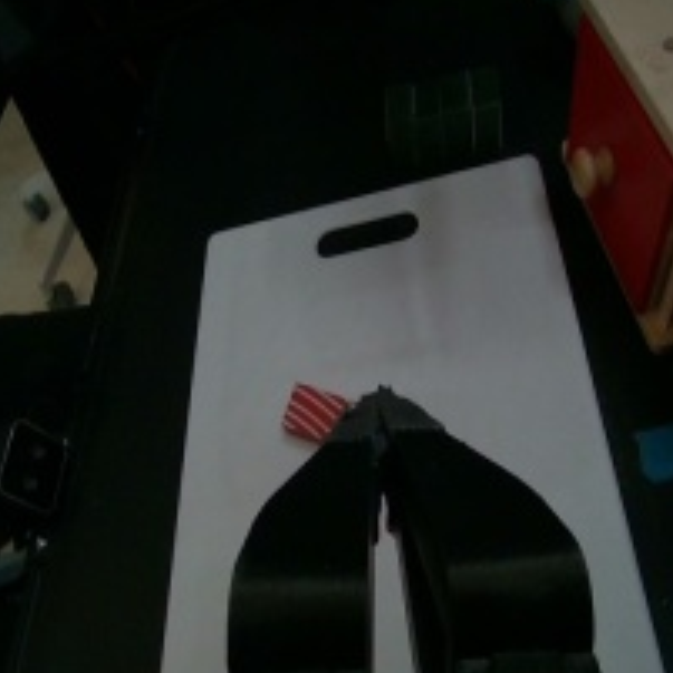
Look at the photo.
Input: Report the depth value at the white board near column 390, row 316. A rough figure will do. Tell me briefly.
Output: About 385 mm.
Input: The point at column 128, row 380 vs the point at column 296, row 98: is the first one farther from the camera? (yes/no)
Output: No.
